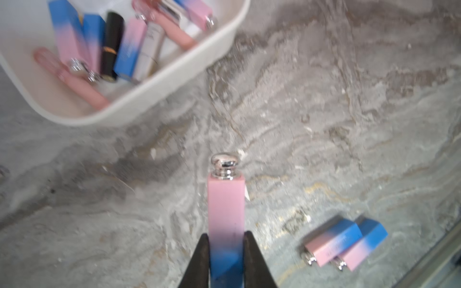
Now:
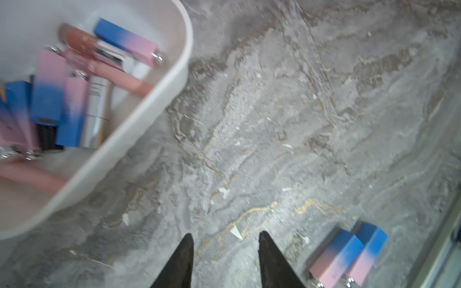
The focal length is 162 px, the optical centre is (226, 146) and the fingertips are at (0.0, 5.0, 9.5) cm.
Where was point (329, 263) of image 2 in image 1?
[326, 242]
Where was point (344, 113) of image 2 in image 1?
[369, 113]
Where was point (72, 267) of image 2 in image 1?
[101, 180]
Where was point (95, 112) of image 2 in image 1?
[148, 52]
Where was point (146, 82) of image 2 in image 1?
[195, 40]
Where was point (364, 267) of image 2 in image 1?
[358, 255]
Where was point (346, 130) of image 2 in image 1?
[367, 129]
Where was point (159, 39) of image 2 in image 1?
[214, 7]
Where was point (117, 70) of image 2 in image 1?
[173, 24]
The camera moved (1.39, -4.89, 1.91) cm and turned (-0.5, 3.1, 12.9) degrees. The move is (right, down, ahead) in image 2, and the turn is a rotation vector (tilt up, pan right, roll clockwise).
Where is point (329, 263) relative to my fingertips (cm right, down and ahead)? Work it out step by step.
Match in image 1: (326, 242)
Lens distortion: small
With the camera's turn undone = (326, 242) rotated by (0.5, -3.1, -12.9) degrees = (332, 214)
Shift in y = 214 - 263 = -49 px
Pixels from centre = 214 - 146 = 68 px
Depth = (focal length * move down - pixels from centre * move ahead) / shift = (162 * (-4.89) - 68 * 1.91) / (-49) = (-792.18 - 129.88) / (-49) = -922.06 / (-49) = 18.8 cm
Right of the camera ~ 12.1 cm
Down from the camera ~ 12.7 cm
Offset = (right, down, depth) - fingertips = (12.1, 12.7, 18.8) - (0.0, 5.0, 9.5) = (12.1, 7.7, 9.3) cm
Between the fingers? no
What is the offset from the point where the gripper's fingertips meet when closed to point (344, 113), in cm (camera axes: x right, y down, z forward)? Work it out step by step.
Match in image 1: (369, 113)
Lens distortion: small
With the camera's turn undone = (369, 113) rotated by (0.5, -3.1, -12.9) degrees = (344, 84)
Shift in y = 84 - 113 = -29 px
Pixels from centre = 84 - 146 = -62 px
Depth = (focal length * move down - pixels from centre * move ahead) / shift = (162 * (-4.89) - (-62) * 1.91) / (-29) = (-792.18 - (-118.42)) / (-29) = -673.76 / (-29) = 23.2 cm
Right of the camera ~ 17.1 cm
Down from the camera ~ -4.6 cm
Offset = (right, down, depth) - fingertips = (17.1, -4.6, 23.2) - (0.0, 5.0, 9.5) = (17.1, -9.6, 13.7) cm
Between the fingers? no
